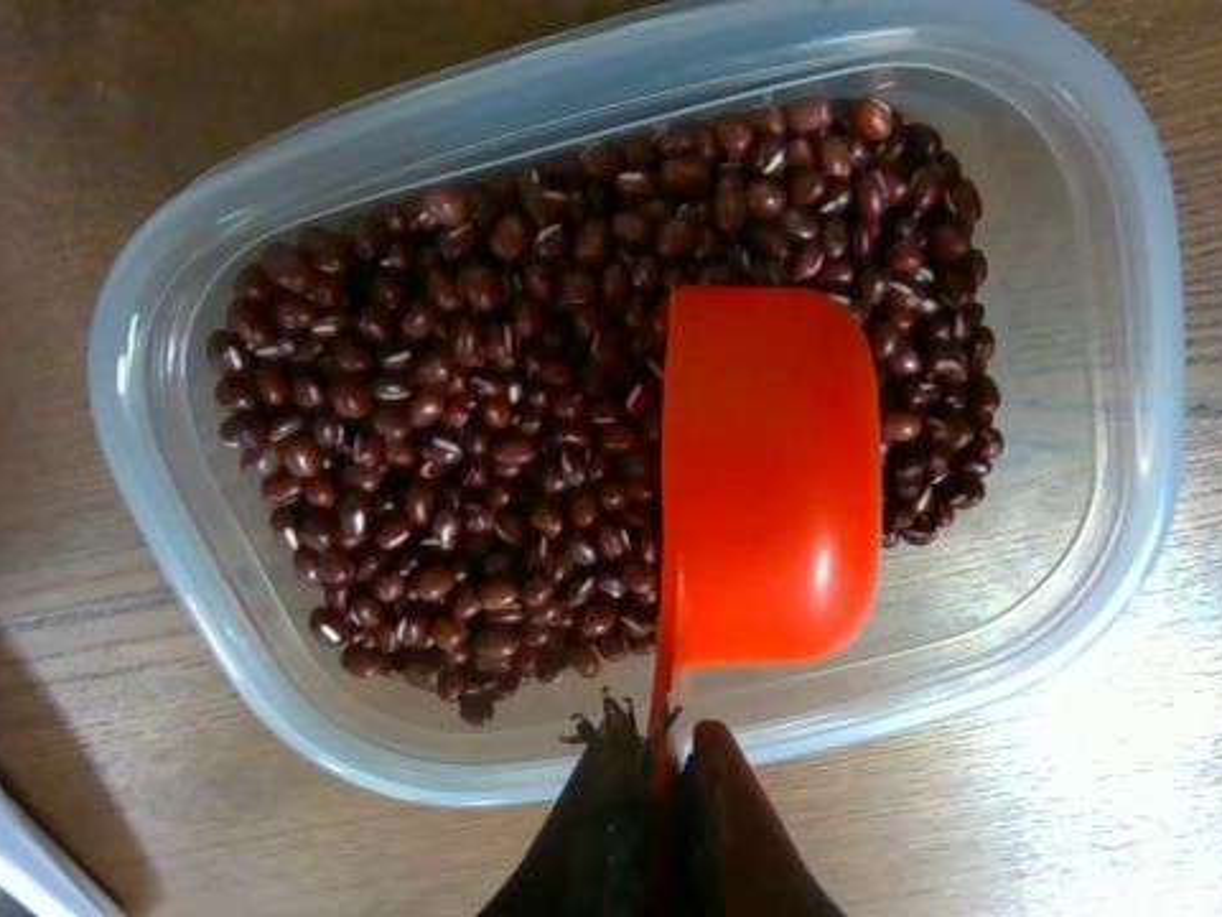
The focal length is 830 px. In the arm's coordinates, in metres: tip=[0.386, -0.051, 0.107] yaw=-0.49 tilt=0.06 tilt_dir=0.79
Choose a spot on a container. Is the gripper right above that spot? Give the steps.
Container: at (665, 75)
Going straight down, the gripper lands at: (674, 668)
Gap right in the picture ≈ -0.002 m
Gap up in the picture ≈ 0.075 m
Picture right, in the arm's axes = (cos(yaw), sin(yaw)) = (cos(-0.49), sin(-0.49)) = (0.882, -0.471)
Picture up, in the arm's axes = (-sin(yaw), cos(yaw)) = (0.471, 0.882)
Move = gap right × picture right + gap up × picture up = -0.002 × (0.882, -0.471) + 0.075 × (0.471, 0.882) = (0.034, 0.067) m
Goal = tip + move = (0.386, -0.051) + (0.034, 0.067) = (0.420, 0.016) m
Length of the move = √(0.034² + 0.067²) = 0.075 m
Lined up (within 0.02 m)? 0.075 ≥ 0.02, so no
